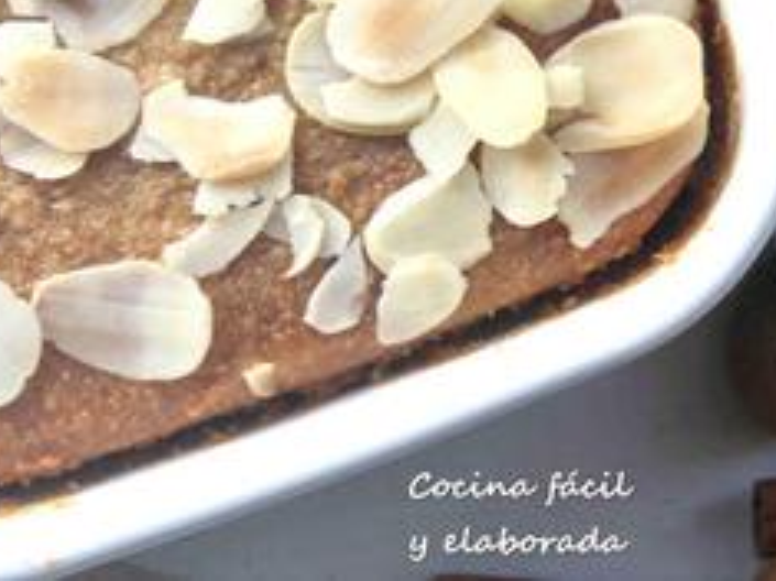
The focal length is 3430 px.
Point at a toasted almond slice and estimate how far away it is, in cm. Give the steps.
Position in the image: (127, 318)
Endpoints: (34, 302), (212, 335)
Size in pixels = sqrt((212 - 34)^2 + (335 - 302)^2) = 181 px
Actual size ≈ 2.3 cm
Distance = focal length * actual size / size in pixels = 3430 * 2.3 / 181 = 43.6 cm
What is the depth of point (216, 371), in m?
0.440
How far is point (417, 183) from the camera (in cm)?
43.9
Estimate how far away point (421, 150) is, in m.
0.439
